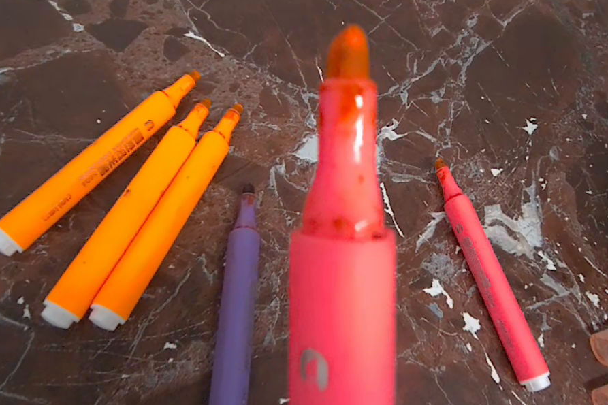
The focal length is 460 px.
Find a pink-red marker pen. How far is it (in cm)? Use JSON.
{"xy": [341, 248], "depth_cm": 5.7}
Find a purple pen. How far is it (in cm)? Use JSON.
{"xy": [228, 398], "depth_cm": 18.7}
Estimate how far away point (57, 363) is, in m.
0.188
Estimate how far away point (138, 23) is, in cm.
27.5
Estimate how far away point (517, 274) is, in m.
0.261
